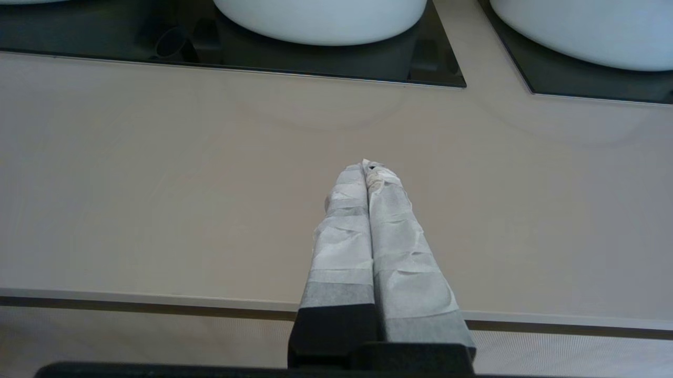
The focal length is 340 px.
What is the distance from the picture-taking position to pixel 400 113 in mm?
363

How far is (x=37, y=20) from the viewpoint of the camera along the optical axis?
16.61 inches

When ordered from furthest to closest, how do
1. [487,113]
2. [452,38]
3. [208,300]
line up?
1. [452,38]
2. [487,113]
3. [208,300]

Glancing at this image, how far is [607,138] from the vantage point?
0.360 meters

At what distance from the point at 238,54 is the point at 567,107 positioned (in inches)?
15.54

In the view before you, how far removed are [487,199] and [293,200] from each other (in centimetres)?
17.0

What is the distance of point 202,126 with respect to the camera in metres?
0.330

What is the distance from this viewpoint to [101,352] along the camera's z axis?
243 mm

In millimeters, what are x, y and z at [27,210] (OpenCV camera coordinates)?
(-243, 16, 259)

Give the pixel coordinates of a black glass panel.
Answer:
[252,58]

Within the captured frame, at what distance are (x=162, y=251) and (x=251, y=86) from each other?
0.678 feet

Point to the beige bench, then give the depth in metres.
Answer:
(157, 173), 0.291 metres

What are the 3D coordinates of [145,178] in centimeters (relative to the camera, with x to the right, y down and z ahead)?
(-16.5, -1.0, 28.6)

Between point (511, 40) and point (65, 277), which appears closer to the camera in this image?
point (65, 277)

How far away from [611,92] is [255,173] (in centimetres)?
43.7

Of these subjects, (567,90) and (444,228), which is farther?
(567,90)

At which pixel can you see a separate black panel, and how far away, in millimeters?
(594, 86), 415 millimeters

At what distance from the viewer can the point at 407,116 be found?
0.361 m

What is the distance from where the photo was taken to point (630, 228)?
28.9 cm

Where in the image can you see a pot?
(320, 19)

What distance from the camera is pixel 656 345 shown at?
24.4 centimetres
